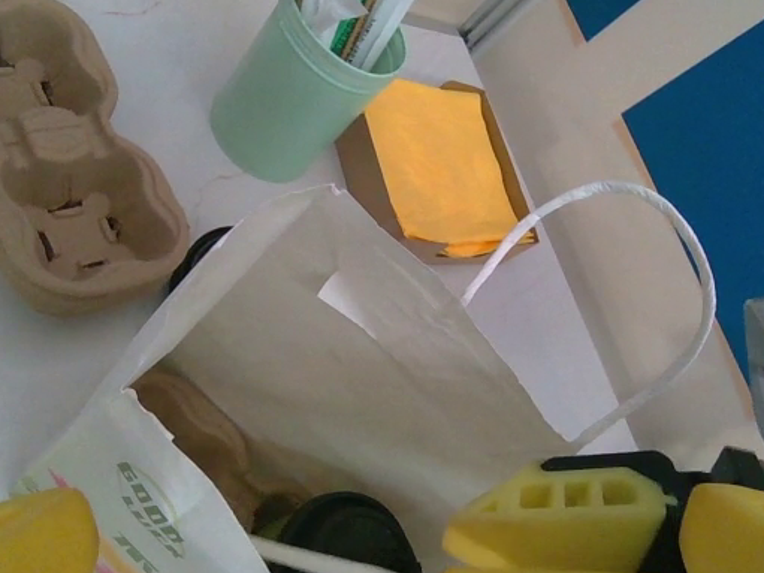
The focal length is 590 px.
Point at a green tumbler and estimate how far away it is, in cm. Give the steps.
Location: (292, 96)
Edges: (247, 52), (351, 120)
Span in the image = sqrt((351 - 247)^2 + (120 - 52)^2) = 124 px
Real span ≈ 9.7 cm
Distance from the camera = focal length * real span / span in the image = 590 * 9.7 / 124 = 46.2 cm
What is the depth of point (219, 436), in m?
0.375
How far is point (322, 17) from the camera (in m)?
0.402
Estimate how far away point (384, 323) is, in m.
0.254
